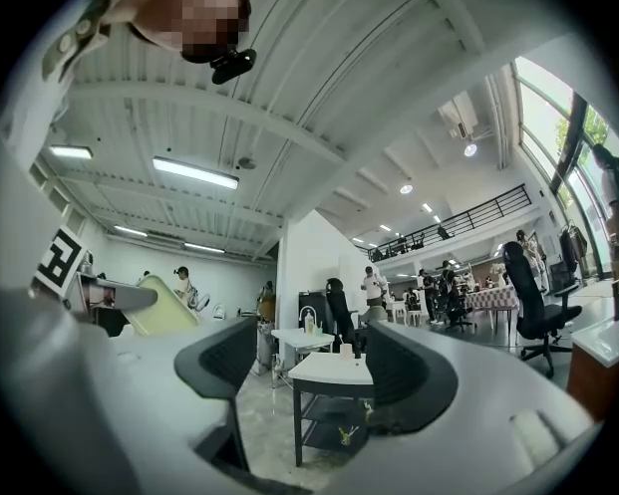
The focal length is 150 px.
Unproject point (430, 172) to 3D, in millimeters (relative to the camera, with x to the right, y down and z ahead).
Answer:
(5283, -3264, 5092)

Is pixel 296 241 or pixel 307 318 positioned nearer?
pixel 307 318

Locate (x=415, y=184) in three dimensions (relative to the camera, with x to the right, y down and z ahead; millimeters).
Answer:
(4821, -2858, 5704)

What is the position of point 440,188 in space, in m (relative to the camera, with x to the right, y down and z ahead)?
(5.454, -2.444, 4.832)

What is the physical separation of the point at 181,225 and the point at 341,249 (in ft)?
14.556

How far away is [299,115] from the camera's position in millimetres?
1204

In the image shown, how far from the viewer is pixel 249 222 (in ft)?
10.752

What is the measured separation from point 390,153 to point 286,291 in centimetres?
589.1

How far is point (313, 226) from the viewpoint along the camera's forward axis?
385.6cm

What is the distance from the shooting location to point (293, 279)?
7.847 ft

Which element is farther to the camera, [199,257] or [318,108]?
[199,257]

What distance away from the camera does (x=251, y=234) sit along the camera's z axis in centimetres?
387.9

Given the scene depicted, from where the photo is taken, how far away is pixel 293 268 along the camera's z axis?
8.043ft

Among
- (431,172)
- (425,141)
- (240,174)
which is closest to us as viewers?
(240,174)

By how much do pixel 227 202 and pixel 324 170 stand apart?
1.871 m

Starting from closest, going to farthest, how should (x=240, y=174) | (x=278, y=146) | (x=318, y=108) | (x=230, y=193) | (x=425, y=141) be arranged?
(x=318, y=108)
(x=278, y=146)
(x=240, y=174)
(x=230, y=193)
(x=425, y=141)

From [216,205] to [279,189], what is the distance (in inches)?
48.96

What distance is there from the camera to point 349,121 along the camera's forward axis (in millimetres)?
1235

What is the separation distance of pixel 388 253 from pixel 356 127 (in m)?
6.787

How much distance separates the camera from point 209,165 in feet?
5.562

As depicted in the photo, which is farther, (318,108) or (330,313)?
(330,313)

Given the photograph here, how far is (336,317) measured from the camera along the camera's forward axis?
161.4 centimetres

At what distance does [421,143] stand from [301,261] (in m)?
5.868
